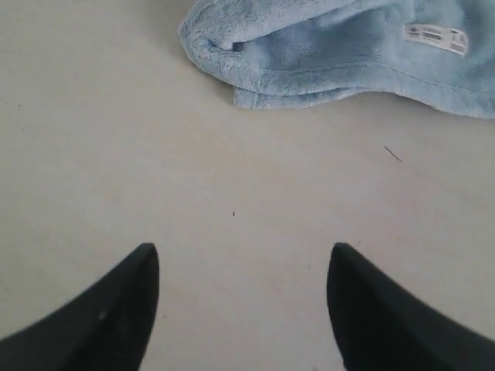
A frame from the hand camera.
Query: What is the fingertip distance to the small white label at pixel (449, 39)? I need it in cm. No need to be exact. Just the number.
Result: 32
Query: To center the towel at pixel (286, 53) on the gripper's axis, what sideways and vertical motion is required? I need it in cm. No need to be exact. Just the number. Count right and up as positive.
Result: 4, 5
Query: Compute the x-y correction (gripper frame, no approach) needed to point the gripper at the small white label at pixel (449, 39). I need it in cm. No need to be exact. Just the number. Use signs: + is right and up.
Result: 18, 6
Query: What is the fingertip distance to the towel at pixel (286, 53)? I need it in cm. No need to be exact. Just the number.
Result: 28
